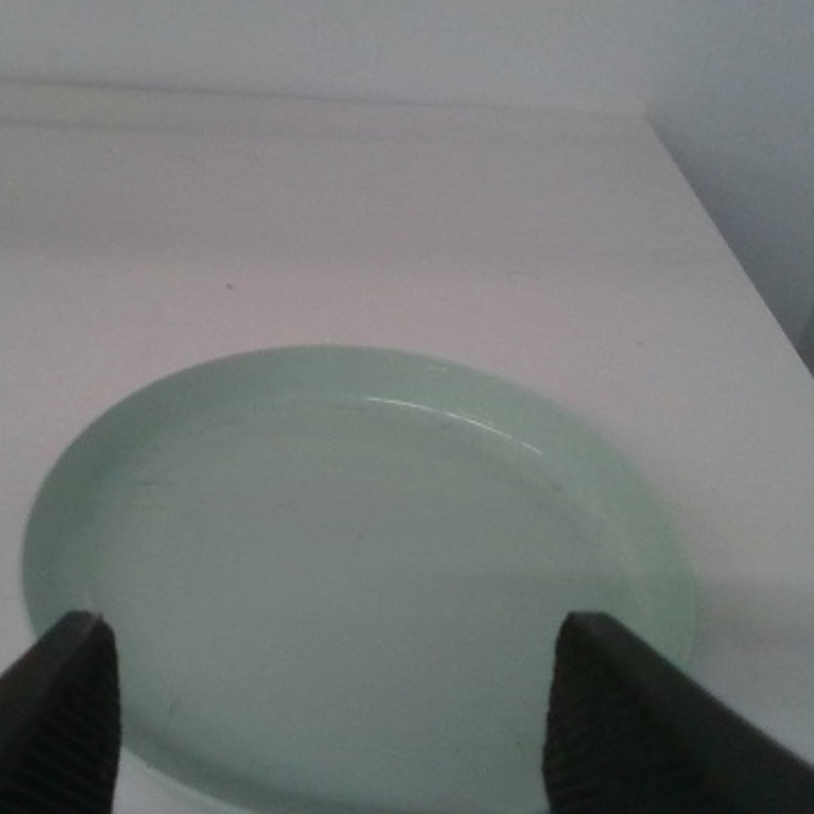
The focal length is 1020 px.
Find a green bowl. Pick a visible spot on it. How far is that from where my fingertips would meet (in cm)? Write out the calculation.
Where the fingertips would meet: pixel (344, 677), depth: about 11.9 cm
Green bowl: pixel (356, 568), depth: about 30.7 cm
Ahead = object depth - fingertip depth = 30.7 - 11.9 = 18.8 cm
Right of the fingertips: about 1.4 cm
Down from the fingertips: about 1.8 cm
Straight-line distance = sqrt(ahead^2 + right^2 + down^2) = sqrt(18.8^2 + 1.4^2 + 1.8^2) = 18.9 cm
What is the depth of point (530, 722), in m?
0.267
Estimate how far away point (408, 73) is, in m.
0.592
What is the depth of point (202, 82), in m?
0.601
